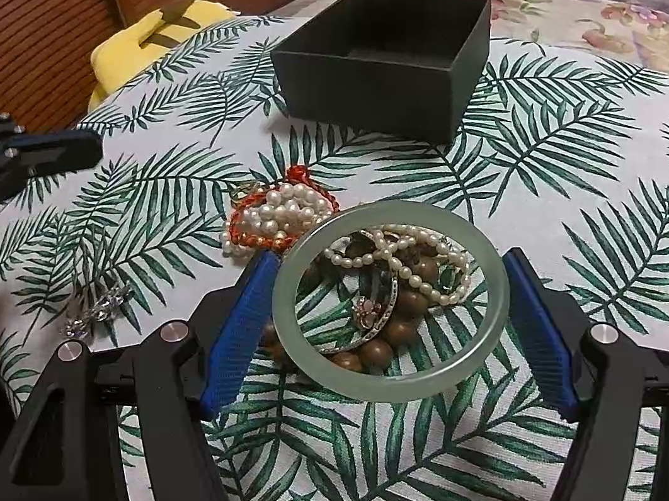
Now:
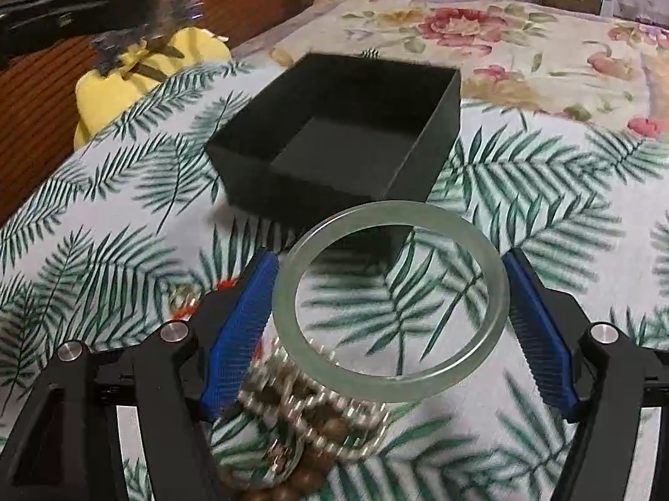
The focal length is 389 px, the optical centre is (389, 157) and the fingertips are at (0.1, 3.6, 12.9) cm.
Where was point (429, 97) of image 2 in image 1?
[464, 25]
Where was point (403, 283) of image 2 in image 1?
[461, 161]
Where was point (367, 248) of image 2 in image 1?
[425, 134]
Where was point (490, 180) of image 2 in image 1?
[520, 89]
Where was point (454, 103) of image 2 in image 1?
[484, 34]
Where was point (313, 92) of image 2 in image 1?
[353, 27]
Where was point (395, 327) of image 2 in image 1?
[461, 192]
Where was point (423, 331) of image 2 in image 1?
[486, 195]
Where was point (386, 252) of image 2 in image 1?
[445, 134]
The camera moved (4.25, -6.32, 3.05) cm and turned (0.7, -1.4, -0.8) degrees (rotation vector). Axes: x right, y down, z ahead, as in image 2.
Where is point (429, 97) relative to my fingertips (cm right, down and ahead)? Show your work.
In image 1: (464, 25)
Lens distortion: too large to triangulate
Estimated depth ≈ 27.7 cm
Right of the camera = (x − centre x) × depth / focal length = (429 − 389) × 27.7 / 389 = 2.8 cm
Down from the camera = (y − centre y) × depth / focal length = (97 − 157) × 27.7 / 389 = -4.3 cm
From the fingertips = (right, down, depth) − fingertips = (2.8, -4.3, 27.7) − (0.1, 3.6, 12.9) = (2.7, -7.9, 14.8) cm
Between the fingers? no
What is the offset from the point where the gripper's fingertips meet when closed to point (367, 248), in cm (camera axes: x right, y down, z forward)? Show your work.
In image 1: (425, 134)
Lens distortion: small
Without the rotation = (425, 134) rotated by (-0.7, 1.4, 0.8) degrees = (435, 139)
Disparity in y = 139 − 248 = -109 px
Pixels from centre = 139 − 157 = -18 px
Depth = (focal length × move down − pixels from centre × move ahead) / disparity = (389 × (-6.32) − (-18) × 3.05) / (-109) = (-2458.48 − (-54.9)) / (-109) = -2403.58 / (-109) = 22.1 cm
Right of the camera = (x − centre x) × depth / focal length = (367 − 389) × 22.1 / 389 = -1.2 cm
Down from the camera = (y − centre y) × depth / focal length = (248 − 157) × 22.1 / 389 = 5.2 cm
From the fingertips = (right, down, depth) − fingertips = (-1.2, 5.2, 22.1) − (0.1, 3.6, 12.9) = (-1.3, 1.6, 9.2) cm
Between the fingers? no
